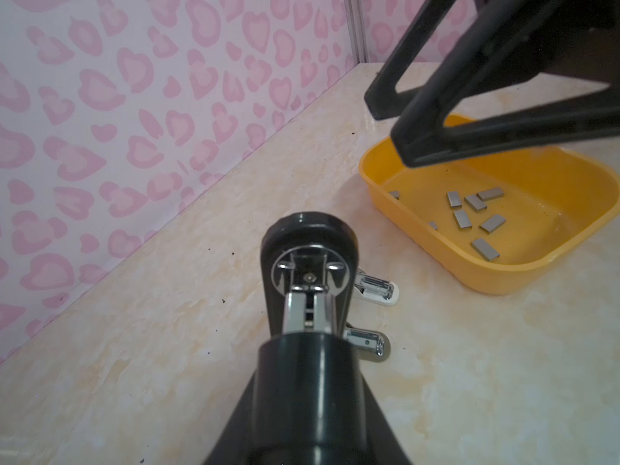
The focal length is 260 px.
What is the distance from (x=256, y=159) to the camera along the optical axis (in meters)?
0.603

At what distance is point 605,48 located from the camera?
0.092m

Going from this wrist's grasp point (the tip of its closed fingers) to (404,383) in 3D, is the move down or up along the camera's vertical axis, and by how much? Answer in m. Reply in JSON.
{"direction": "down", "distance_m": 0.082}

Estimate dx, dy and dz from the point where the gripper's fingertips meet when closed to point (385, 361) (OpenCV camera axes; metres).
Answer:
(0.079, 0.071, 0.170)

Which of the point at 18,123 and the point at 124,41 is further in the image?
the point at 124,41

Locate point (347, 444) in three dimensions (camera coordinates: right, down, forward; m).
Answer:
(0.008, 0.041, 0.054)

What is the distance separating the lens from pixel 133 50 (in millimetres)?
447

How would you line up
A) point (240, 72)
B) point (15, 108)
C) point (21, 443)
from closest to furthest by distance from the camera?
1. point (21, 443)
2. point (15, 108)
3. point (240, 72)

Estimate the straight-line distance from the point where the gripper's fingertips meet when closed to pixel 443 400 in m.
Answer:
0.202

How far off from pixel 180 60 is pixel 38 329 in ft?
1.828

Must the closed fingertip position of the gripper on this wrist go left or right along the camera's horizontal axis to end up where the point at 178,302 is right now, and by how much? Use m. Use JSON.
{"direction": "left", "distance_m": 0.202}

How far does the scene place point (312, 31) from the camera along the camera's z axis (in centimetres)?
66.4

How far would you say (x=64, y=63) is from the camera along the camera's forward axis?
399 millimetres

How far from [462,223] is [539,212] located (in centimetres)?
8.1

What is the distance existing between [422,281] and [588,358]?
138mm

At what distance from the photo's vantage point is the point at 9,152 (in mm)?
390

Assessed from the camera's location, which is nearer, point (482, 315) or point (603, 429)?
point (603, 429)

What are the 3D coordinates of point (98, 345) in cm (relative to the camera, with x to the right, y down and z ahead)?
(-32.9, 16.3, 39.8)

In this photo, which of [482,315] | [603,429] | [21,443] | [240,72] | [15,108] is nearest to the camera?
[603,429]

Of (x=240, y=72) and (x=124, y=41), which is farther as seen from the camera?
(x=240, y=72)

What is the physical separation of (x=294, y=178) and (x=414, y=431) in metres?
0.401

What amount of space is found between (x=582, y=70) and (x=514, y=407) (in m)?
0.230

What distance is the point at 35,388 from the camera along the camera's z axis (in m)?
0.385

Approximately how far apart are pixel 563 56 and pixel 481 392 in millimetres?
233

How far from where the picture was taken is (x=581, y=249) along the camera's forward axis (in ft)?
0.894

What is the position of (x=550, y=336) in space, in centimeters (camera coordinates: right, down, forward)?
(21.5, 8.7, 23.6)

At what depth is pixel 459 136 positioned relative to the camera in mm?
81
